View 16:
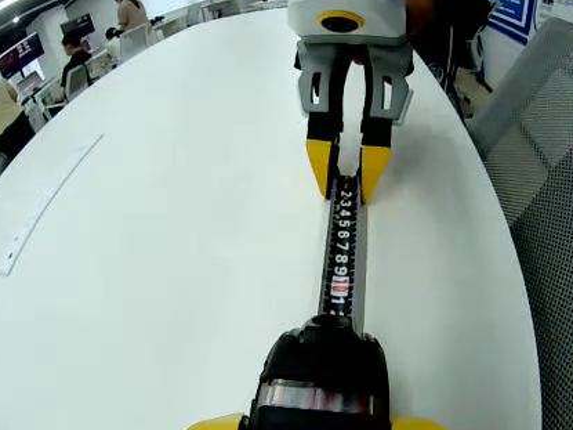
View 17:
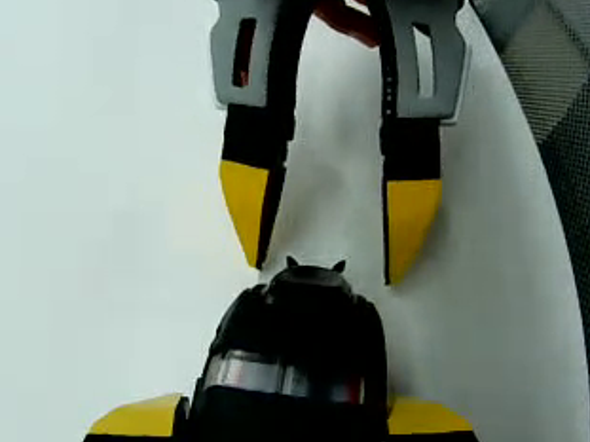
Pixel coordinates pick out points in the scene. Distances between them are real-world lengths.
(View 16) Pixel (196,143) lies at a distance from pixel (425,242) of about 29.2 cm.
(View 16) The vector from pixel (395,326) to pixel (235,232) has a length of 14.4 cm.
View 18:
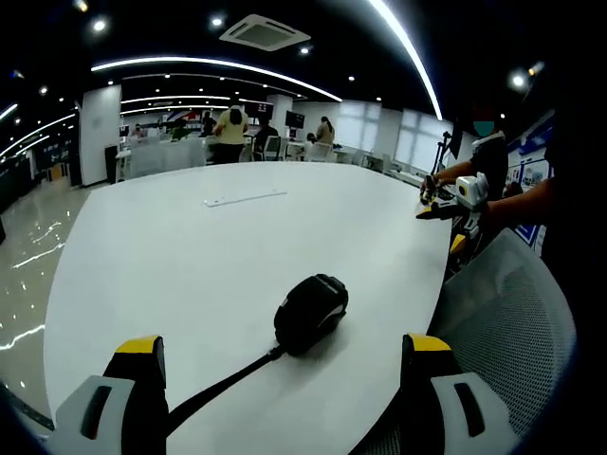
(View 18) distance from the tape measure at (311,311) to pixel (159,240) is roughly 35.6 cm
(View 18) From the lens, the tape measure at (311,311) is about 18.3 cm away.
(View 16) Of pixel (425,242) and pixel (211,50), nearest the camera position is pixel (425,242).
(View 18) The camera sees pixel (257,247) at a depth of 39.5 cm.
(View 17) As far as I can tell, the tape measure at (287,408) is 7.8 cm from the camera.
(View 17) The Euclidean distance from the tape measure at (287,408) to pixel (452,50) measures 12.4 cm.
